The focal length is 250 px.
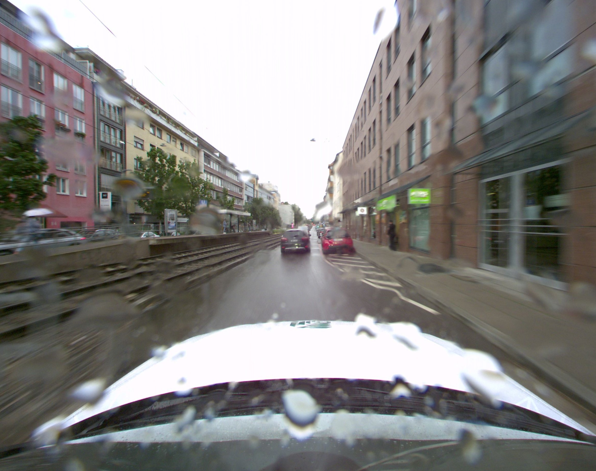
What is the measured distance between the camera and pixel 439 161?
8.87m

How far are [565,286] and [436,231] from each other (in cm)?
486

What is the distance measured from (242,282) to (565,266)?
23.5 feet

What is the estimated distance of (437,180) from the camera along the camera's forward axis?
29.7 feet

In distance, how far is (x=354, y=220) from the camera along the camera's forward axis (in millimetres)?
28466

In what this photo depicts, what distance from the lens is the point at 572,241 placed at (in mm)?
4254

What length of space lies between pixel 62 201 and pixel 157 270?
66.0ft

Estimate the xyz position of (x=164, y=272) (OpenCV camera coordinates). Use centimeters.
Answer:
(-531, 143, 1025)

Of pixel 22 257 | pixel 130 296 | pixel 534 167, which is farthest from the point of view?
pixel 22 257

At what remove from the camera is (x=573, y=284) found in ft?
14.0

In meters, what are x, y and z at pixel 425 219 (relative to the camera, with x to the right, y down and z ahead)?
(5.95, -0.75, 11.34)

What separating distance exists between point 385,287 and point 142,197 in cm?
1545

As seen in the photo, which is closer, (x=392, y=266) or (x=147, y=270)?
(x=392, y=266)

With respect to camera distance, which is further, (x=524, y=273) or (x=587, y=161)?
(x=524, y=273)

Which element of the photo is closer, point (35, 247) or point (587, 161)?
point (587, 161)

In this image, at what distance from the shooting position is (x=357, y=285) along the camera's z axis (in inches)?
263

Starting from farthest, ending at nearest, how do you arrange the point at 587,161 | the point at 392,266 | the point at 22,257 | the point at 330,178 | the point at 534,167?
the point at 330,178, the point at 22,257, the point at 392,266, the point at 534,167, the point at 587,161

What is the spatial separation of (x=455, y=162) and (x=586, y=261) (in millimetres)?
4807

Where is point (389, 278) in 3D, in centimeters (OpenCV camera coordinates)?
(268, 123, 724)

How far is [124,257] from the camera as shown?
1375 cm

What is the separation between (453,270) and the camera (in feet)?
23.0

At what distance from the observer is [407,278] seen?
6563 mm

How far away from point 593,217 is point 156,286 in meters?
9.82
